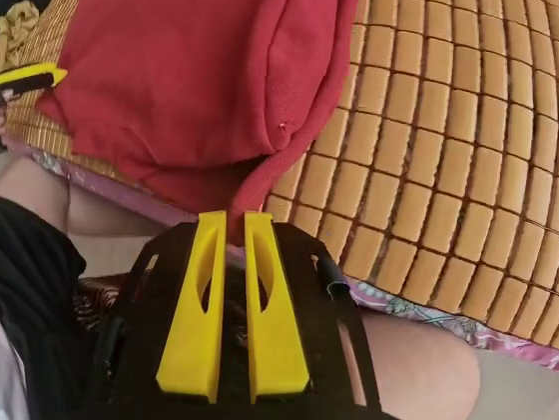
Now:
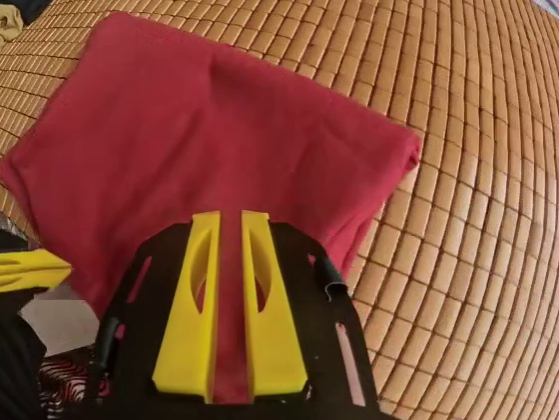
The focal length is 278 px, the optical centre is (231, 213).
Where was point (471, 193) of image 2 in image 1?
out of view
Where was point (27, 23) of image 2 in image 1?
[41, 10]
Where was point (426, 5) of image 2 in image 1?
out of view
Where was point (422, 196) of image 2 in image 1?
out of view
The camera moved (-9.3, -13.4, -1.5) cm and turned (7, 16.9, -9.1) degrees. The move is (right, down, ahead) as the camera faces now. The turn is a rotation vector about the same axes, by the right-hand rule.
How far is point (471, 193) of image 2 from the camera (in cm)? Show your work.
In image 1: out of view, so can't triangulate
Estimated depth ≈ 22.9 cm
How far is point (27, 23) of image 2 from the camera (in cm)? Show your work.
In image 1: (41, 10)
Lens distortion: too large to triangulate
Estimated depth ≈ 45.6 cm
